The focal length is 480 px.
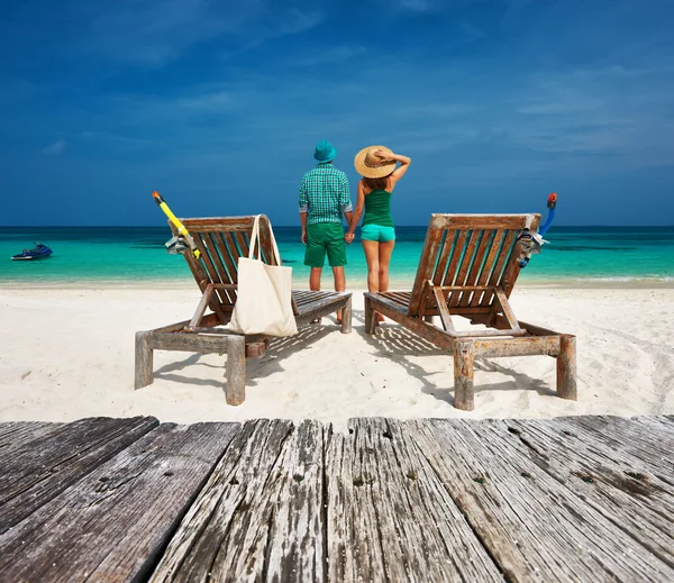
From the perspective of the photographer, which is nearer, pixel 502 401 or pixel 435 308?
pixel 502 401

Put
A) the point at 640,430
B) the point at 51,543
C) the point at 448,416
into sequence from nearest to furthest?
the point at 51,543 < the point at 640,430 < the point at 448,416

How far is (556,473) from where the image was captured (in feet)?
5.41

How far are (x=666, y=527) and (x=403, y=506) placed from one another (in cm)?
73

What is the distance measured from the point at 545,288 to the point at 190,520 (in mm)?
13837

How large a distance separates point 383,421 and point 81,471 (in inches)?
46.1

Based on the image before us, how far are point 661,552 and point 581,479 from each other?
0.38m

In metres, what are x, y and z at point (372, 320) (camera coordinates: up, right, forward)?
(-0.37, 0.45, 6.05)

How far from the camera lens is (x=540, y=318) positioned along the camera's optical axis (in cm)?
711

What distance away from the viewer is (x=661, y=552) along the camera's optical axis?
1228mm

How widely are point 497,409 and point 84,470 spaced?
109 inches

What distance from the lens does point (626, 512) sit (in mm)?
1406

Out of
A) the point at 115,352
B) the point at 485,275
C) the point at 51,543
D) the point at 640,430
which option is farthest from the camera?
the point at 115,352

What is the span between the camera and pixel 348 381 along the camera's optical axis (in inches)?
169

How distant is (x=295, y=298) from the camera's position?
17.6 feet

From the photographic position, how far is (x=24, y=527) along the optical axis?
1.28 metres

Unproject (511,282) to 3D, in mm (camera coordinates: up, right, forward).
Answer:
(81, 1582, 4328)

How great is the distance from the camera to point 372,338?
5949 millimetres

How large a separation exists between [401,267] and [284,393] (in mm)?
18628

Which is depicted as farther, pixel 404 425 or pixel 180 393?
pixel 180 393

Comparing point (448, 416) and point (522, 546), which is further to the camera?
point (448, 416)

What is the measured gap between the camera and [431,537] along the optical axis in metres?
1.27

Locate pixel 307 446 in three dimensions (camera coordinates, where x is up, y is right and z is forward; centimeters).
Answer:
(-60, -11, 184)
